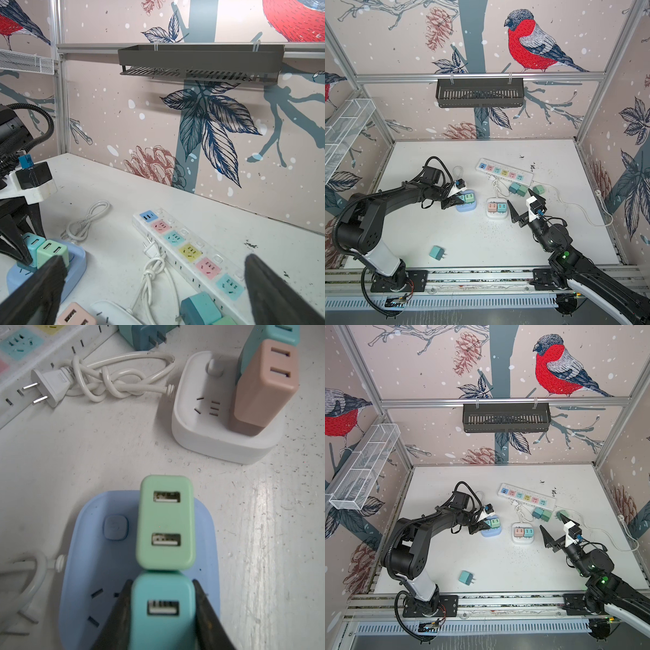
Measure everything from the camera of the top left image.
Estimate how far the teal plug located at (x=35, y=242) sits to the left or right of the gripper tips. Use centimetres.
18.4 centimetres to the left.
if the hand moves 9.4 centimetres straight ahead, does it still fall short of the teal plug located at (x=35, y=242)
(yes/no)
Yes.
